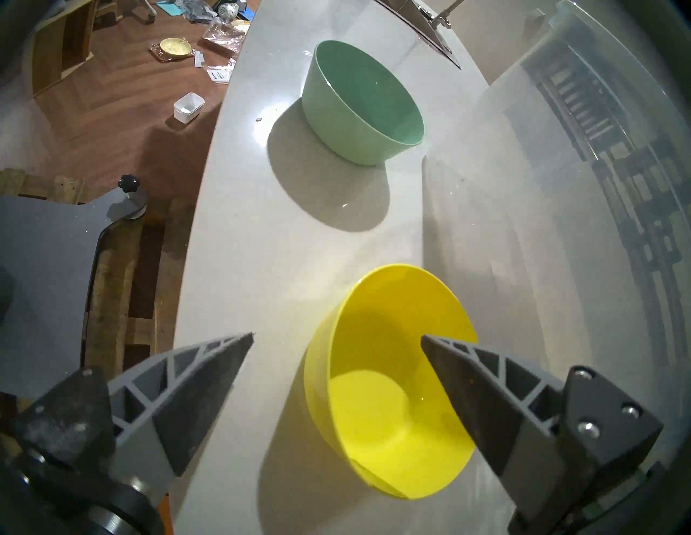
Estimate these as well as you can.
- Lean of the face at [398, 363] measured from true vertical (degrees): 85
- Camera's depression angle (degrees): 49
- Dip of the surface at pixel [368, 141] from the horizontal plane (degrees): 75
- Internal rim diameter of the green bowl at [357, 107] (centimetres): 11.3
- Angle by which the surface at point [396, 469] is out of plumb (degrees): 14
